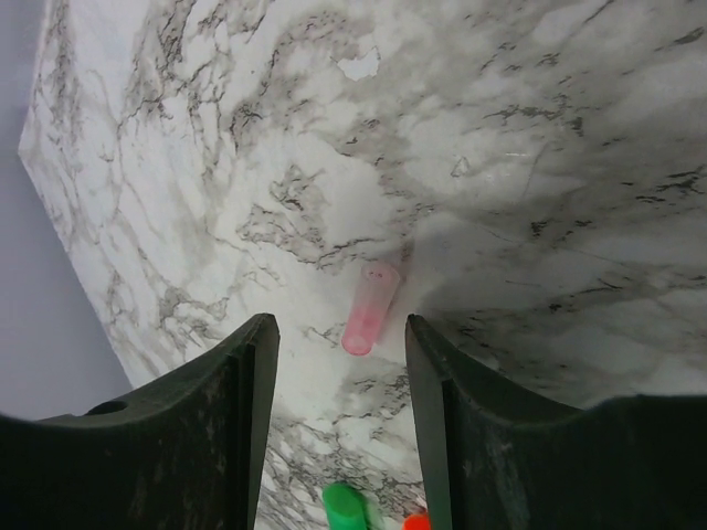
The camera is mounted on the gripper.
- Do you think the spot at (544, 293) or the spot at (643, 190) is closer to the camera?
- The spot at (643, 190)
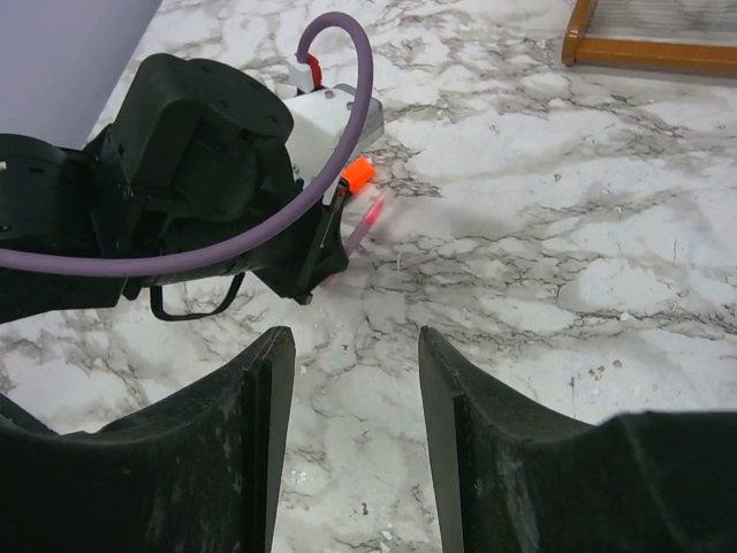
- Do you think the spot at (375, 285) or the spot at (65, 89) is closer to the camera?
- The spot at (375, 285)
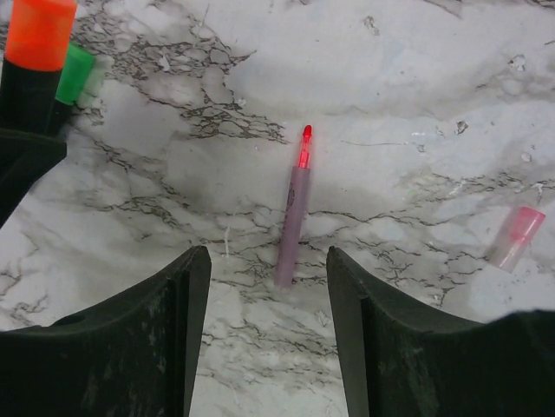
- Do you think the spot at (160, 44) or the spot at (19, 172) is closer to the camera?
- The spot at (19, 172)
